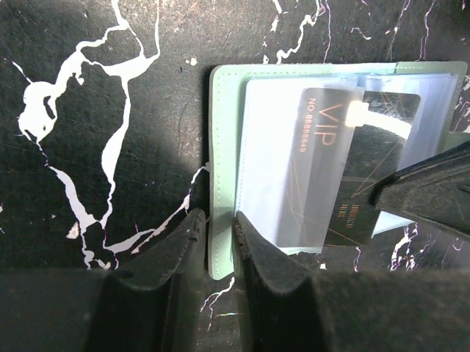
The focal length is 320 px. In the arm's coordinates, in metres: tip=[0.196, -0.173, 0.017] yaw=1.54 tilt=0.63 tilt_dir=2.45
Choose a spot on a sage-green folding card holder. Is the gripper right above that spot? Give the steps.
Sage-green folding card holder: at (230, 76)
Going straight down, the gripper lands at: (216, 216)
Error right in the picture ≈ 0.006 m
Error up in the picture ≈ 0.063 m
Picture right, in the arm's axes = (cos(yaw), sin(yaw)) = (cos(1.54), sin(1.54)) = (0.031, 1.000)
Picture up, in the arm's axes = (-sin(yaw), cos(yaw)) = (-1.000, 0.031)
Move = error right × picture right + error up × picture up = 0.006 × (0.031, 1.000) + 0.063 × (-1.000, 0.031) = (-0.063, 0.008) m
Goal = tip + move = (0.196, -0.173) + (-0.063, 0.008) = (0.133, -0.165) m
Distance to move = √((-0.063)² + 0.008²) = 0.064 m
Lined up (within 0.02 m)? 0.064 ≥ 0.02, so no
